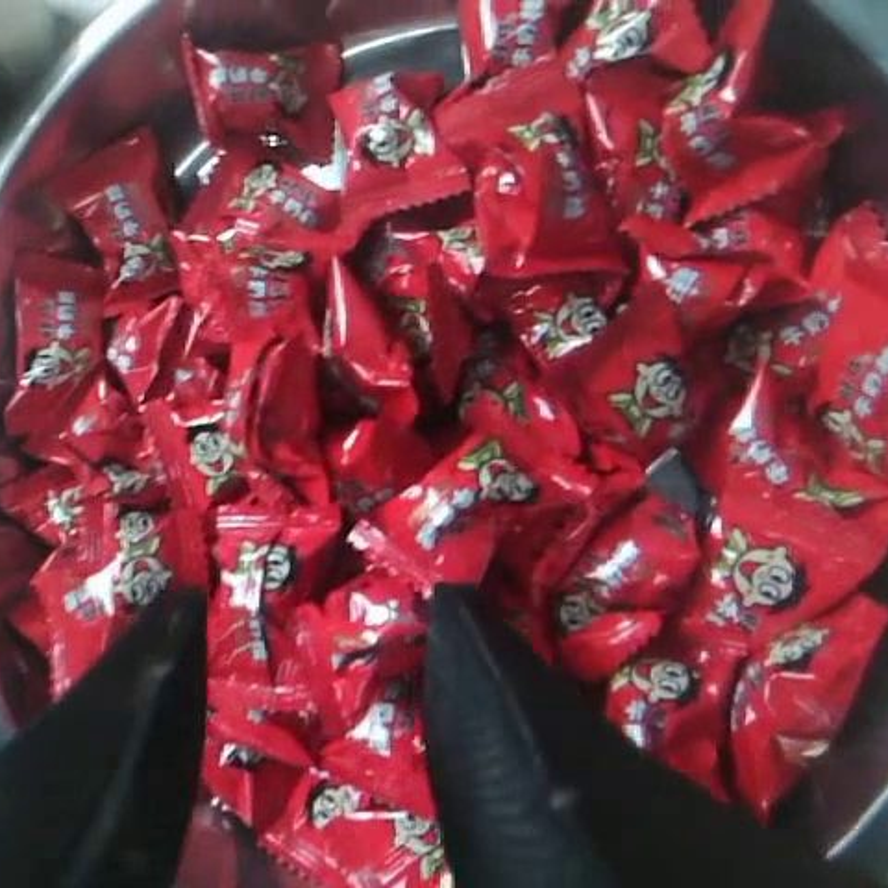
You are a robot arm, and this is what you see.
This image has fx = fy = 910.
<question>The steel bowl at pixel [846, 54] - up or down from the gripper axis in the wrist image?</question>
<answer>up</answer>
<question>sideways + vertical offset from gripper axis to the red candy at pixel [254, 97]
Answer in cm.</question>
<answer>left: 1.4 / up: 6.5</answer>
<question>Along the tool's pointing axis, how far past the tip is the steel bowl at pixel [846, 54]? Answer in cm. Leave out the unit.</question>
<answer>7.2</answer>
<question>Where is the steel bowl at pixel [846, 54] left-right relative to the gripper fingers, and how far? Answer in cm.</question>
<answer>right: 9.4</answer>
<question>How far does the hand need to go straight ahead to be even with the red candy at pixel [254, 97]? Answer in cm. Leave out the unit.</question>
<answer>12.8</answer>
